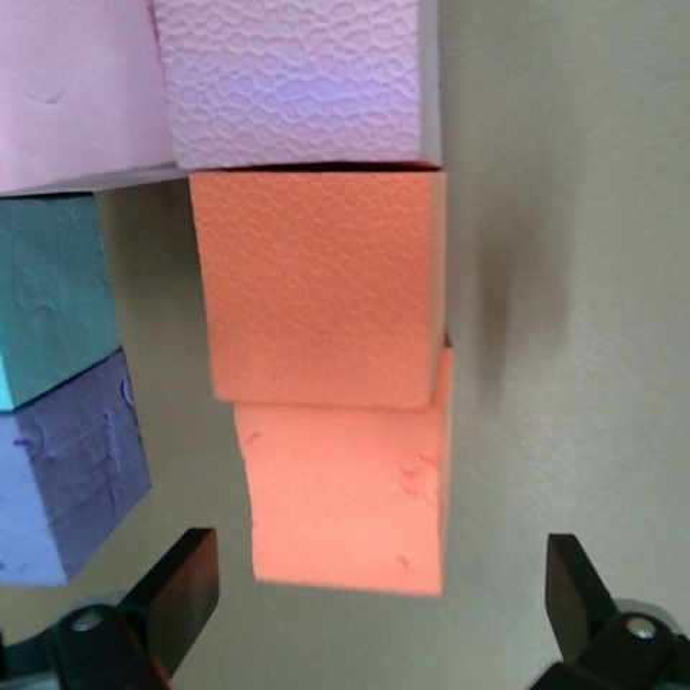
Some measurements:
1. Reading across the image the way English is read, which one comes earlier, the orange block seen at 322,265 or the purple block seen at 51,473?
the purple block
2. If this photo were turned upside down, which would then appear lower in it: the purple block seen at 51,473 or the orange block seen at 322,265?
the orange block
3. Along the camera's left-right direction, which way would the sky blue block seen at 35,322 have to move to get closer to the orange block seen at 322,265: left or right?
right
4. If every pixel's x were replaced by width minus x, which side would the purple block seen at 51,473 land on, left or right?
right
